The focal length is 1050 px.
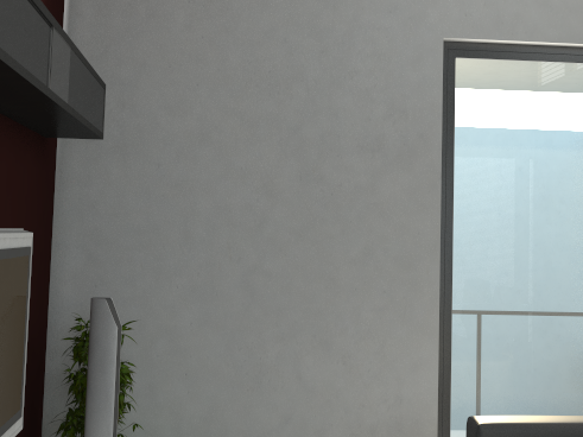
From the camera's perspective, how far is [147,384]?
612 cm

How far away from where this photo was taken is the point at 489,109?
637cm

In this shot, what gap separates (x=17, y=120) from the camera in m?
4.79

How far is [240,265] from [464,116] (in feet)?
5.34

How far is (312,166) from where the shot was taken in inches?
244

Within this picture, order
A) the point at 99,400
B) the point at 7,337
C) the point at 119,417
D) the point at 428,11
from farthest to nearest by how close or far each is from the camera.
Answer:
1. the point at 428,11
2. the point at 119,417
3. the point at 99,400
4. the point at 7,337

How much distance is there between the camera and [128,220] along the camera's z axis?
6.12m

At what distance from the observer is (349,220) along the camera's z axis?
6206 millimetres

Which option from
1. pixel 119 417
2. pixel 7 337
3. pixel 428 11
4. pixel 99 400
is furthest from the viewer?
pixel 428 11

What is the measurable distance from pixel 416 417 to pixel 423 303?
0.66m

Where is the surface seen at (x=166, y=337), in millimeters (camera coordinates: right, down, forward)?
(-710, 675, 6129)

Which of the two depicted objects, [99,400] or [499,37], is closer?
[99,400]

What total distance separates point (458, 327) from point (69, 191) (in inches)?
95.5

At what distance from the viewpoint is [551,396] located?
638 cm

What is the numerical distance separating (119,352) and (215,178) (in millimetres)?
1330

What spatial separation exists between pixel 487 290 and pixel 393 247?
0.65 m

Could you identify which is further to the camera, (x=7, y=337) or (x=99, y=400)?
(x=99, y=400)

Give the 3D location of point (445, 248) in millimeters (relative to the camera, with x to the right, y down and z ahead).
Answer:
(929, 180, 6348)

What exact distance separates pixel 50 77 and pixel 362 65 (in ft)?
8.85

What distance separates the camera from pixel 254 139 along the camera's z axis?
6.17 metres

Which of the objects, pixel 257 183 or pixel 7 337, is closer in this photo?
pixel 7 337

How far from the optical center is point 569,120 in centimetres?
641

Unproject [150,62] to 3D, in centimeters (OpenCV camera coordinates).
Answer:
(-83, -91, 614)
